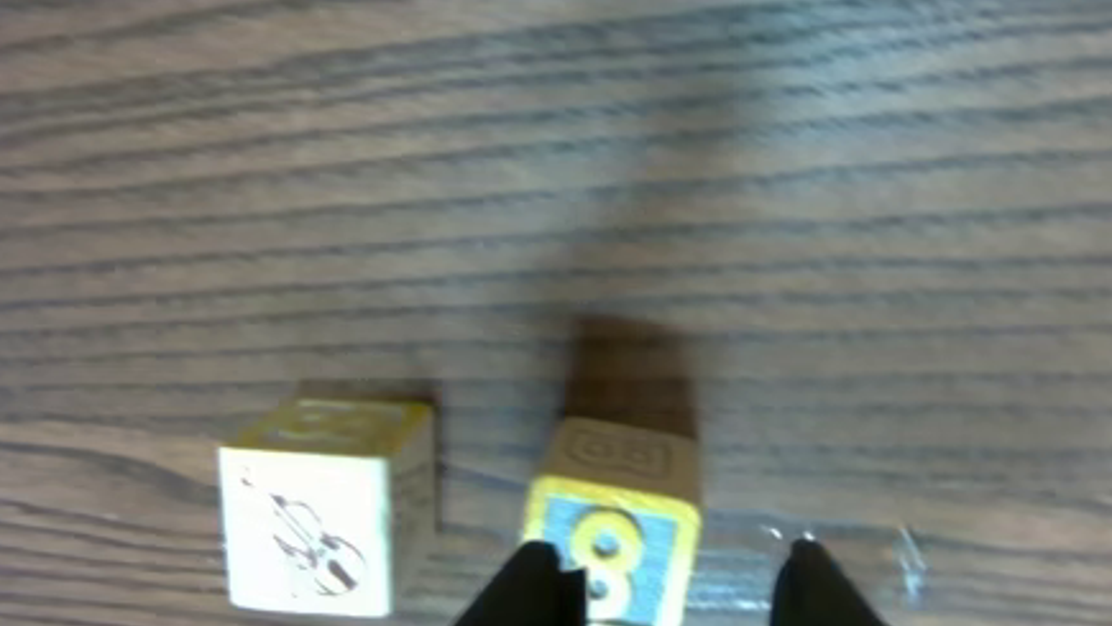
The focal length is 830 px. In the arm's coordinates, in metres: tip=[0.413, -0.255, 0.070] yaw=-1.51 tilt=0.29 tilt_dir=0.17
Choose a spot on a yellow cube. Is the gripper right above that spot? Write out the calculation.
Yellow cube: at (614, 550)
Going straight down, the gripper lands at: (655, 402)
Gap right in the image ≈ -0.006 m
Gap up in the image ≈ -0.017 m
Image right, in the arm's axes = (cos(yaw), sin(yaw)) = (cos(-1.51), sin(-1.51)) = (0.061, -0.998)
Image up, in the arm's axes = (-sin(yaw), cos(yaw)) = (0.998, 0.061)
Move = gap right × image right + gap up × image up = -0.006 × (0.061, -0.998) + (-0.017) × (0.998, 0.061) = (-0.017, 0.005) m
New position = tip + move = (0.413, -0.255) + (-0.017, 0.005) = (0.396, -0.250) m
Distance to move = √((-0.017)² + 0.005²) = 0.018 m
Lined up (within 0.02 m)? 0.018 < 0.02, so yes
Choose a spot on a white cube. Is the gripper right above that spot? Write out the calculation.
White cube: at (315, 522)
Going straight down, the gripper lands at: (655, 402)
Gap right in the image ≈ -0.058 m
Gap up in the image ≈ -0.014 m
Image right, in the arm's axes = (cos(yaw), sin(yaw)) = (cos(-1.51), sin(-1.51)) = (0.061, -0.998)
Image up, in the arm's axes = (-sin(yaw), cos(yaw)) = (0.998, 0.061)
Move = gap right × image right + gap up × image up = -0.058 × (0.061, -0.998) + (-0.014) × (0.998, 0.061) = (-0.018, 0.057) m
New position = tip + move = (0.413, -0.255) + (-0.018, 0.057) = (0.395, -0.198) m
Distance to move = √((-0.018)² + 0.057²) = 0.060 m
Lined up (within 0.02 m)? 0.060 ≥ 0.02, so no
